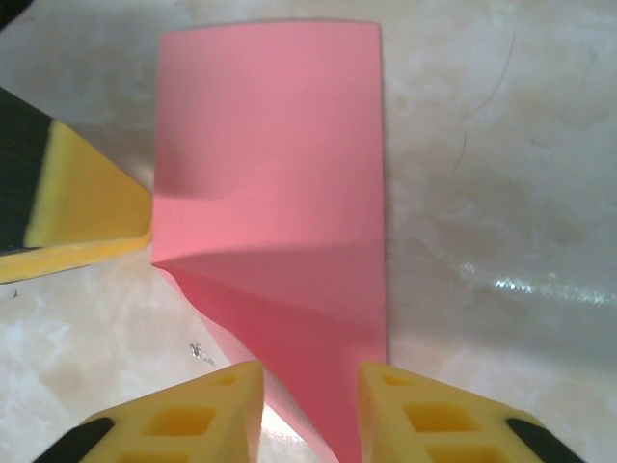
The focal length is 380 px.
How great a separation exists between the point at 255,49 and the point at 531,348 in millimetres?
163

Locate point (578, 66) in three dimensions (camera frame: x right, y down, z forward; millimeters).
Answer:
(97, -61, 134)

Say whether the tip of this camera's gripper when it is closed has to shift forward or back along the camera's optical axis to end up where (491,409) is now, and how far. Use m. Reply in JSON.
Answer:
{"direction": "back", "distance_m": 0.027}

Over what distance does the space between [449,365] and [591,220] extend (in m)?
0.07

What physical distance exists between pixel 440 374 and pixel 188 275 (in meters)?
0.11

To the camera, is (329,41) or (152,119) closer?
(329,41)

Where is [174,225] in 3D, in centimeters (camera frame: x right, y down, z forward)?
(-6.1, -0.5, 17.4)

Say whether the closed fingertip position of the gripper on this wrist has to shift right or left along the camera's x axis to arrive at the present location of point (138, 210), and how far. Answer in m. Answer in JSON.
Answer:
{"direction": "left", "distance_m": 0.052}

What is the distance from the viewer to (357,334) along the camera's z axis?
151 mm

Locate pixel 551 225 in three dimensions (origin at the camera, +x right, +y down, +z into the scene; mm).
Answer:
(87, -4, 135)

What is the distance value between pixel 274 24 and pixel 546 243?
0.14m

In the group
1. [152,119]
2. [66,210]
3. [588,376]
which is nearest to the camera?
[66,210]

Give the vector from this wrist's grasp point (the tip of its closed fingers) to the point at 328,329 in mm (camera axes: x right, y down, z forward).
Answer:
(7, 3, 60)

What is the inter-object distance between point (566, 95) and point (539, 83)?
0.033 ft

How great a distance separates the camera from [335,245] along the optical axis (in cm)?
15.4

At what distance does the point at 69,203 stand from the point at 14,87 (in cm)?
16.0

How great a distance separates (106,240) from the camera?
107mm

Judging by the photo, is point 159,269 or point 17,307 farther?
point 17,307

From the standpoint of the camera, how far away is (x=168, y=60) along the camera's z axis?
177 mm

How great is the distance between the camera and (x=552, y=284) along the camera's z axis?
0.13m

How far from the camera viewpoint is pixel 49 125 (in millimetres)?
93

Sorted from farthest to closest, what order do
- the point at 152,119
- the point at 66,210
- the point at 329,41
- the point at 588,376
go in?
the point at 152,119
the point at 329,41
the point at 588,376
the point at 66,210

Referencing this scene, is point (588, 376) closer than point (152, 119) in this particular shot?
Yes

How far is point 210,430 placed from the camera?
2.39 inches

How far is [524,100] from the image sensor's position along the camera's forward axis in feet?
0.45

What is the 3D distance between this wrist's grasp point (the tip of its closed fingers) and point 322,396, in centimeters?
6.6

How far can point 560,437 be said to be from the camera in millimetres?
132
